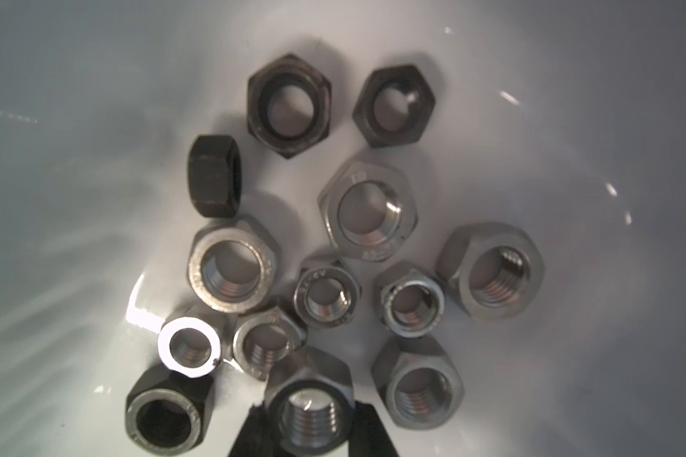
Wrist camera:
Is the silver nut at <494, 286> found to the left or right of the dull black nut at <215, 162> in this wrist-cam image?
Right.

Would the silver nut at <494, 286> be too wide to fit between fingers spread 5.2 cm apart? Return a boolean.
False

in the picture, is the dull black nut at <215, 162> down or up relative to the silver nut at <494, 286>?
Up.

